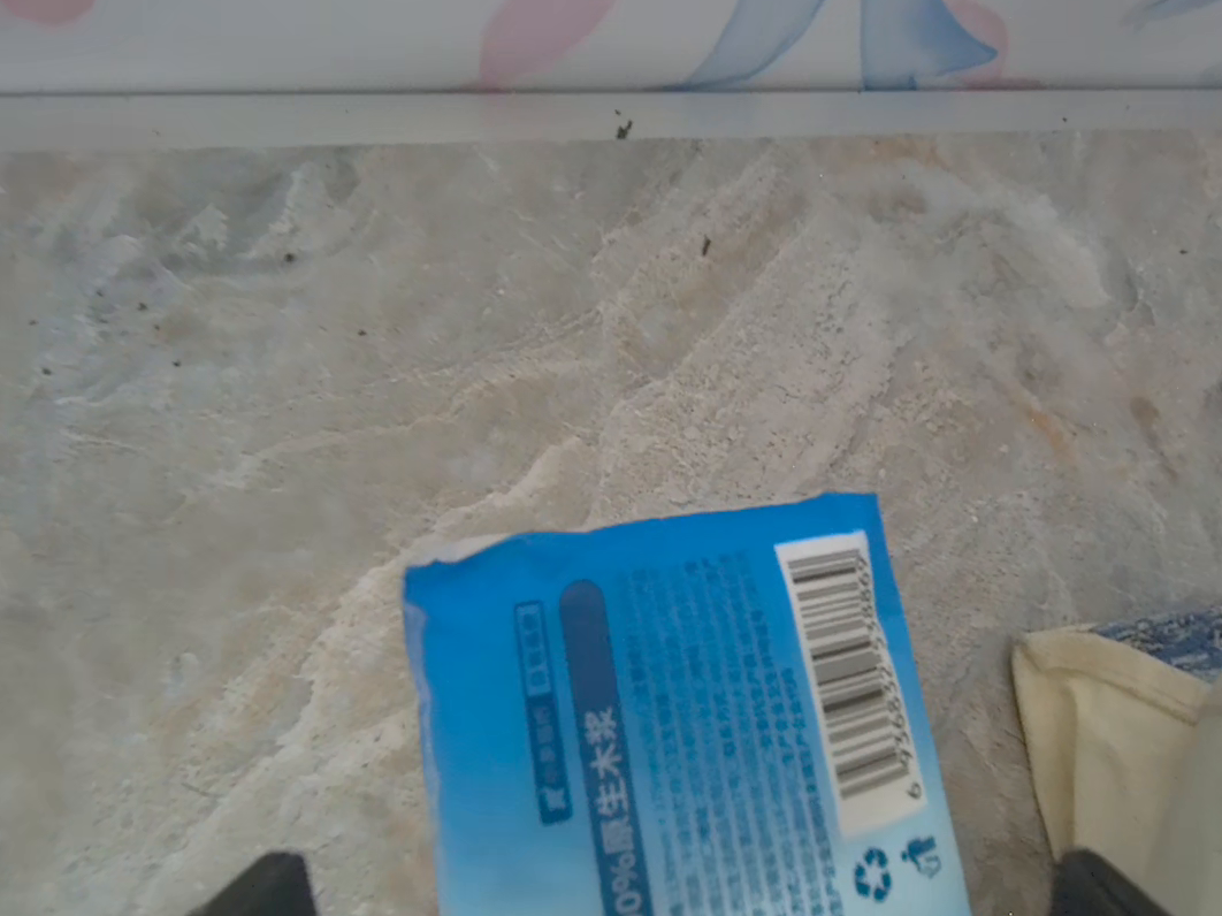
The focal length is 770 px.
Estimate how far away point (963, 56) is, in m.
0.277
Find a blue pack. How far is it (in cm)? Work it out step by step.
Pixel: (703, 899)
Edge pixels: (437, 869), (945, 804)
Apparent span = sqrt((945 - 437)^2 + (869 - 804)^2) = 512 px
Physical span: about 8.7 cm
Depth = focal length * physical span / apparent span = 770 * 8.7 / 512 = 13.1 cm
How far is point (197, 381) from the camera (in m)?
0.181
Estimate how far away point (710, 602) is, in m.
0.134
